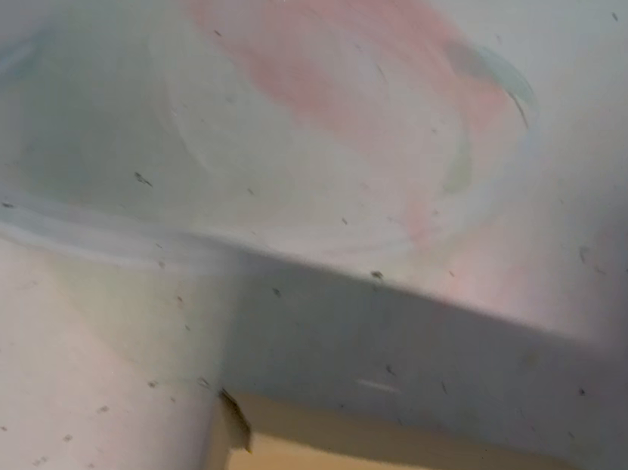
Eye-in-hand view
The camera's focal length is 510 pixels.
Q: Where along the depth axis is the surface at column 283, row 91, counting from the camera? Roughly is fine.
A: approximately 0.24 m
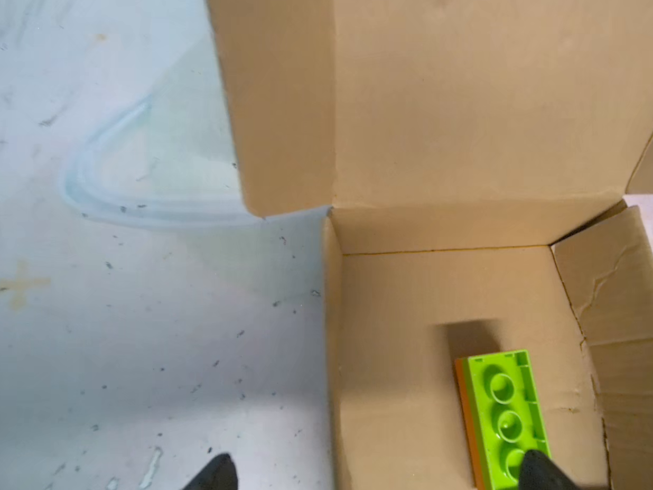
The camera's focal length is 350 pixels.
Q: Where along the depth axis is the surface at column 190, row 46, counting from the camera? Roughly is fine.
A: approximately 0.25 m
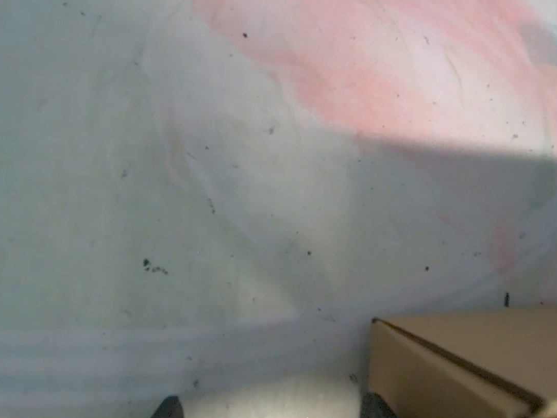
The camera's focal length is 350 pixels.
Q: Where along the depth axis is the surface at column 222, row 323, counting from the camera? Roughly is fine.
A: approximately 0.10 m
